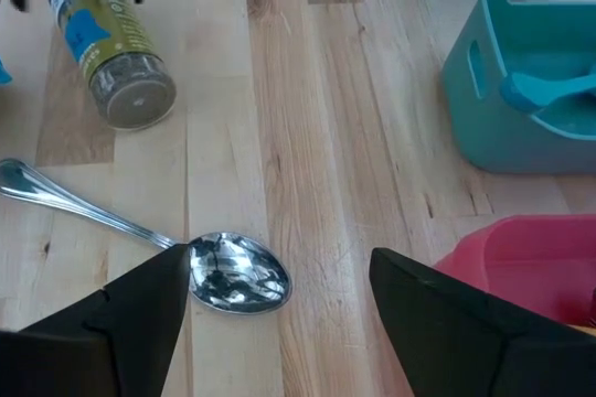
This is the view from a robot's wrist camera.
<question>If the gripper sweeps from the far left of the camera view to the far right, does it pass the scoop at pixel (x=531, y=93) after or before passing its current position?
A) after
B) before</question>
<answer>A</answer>
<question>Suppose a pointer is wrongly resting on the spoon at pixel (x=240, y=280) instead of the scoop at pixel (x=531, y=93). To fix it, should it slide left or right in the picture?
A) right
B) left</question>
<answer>A</answer>
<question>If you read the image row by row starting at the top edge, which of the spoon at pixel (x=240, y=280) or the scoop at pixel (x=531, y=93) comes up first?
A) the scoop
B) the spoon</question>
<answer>A</answer>
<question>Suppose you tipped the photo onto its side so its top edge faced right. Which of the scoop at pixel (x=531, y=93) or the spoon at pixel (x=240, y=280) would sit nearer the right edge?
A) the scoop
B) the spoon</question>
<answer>A</answer>
